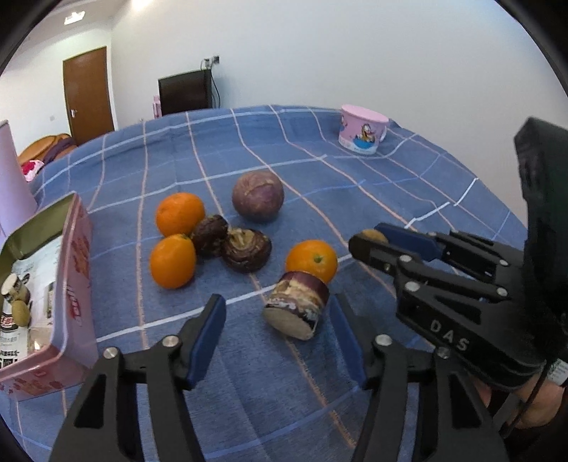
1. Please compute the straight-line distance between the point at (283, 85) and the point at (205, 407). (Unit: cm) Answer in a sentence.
Measured in 3D, the distance from the point at (283, 85) to the point at (205, 407) is 140.1 cm.
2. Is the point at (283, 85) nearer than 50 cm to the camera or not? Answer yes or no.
no
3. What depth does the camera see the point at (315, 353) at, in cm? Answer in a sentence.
The point at (315, 353) appears at a camera distance of 11.8 cm.
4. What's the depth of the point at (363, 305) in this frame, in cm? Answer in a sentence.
The depth of the point at (363, 305) is 14.4 cm.
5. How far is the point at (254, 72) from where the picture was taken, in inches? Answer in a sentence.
The z-distance from the camera to the point at (254, 72) is 42.4 in.
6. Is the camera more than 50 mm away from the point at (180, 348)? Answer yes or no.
yes
